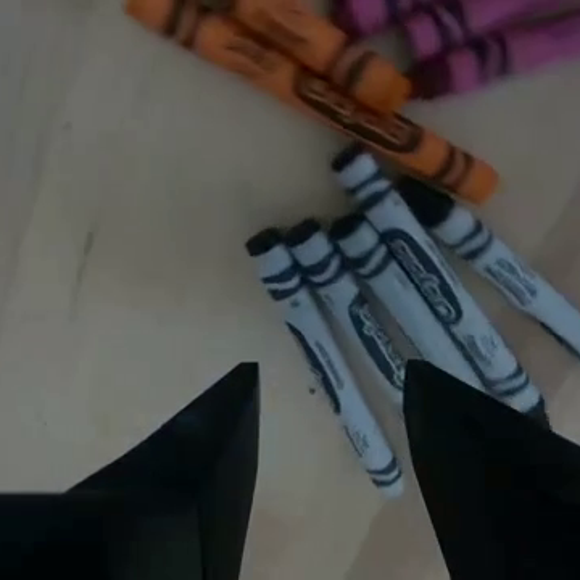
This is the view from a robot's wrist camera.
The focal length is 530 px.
Q1. In the gripper frame, how far must I translate up or down so I'm aligned with the white crayons at <408, 314>?
A1. up: 0.7 centimeters

Q2. Is the white crayons at <408, 314> found on the right side of the jaws from the camera's view?
A. Yes
B. No
A2. A. Yes

Q3. Tell me the distance from the camera to the white crayons at <408, 314>.
A. 8.6 centimeters
B. 12.3 centimeters
A3. B. 12.3 centimeters

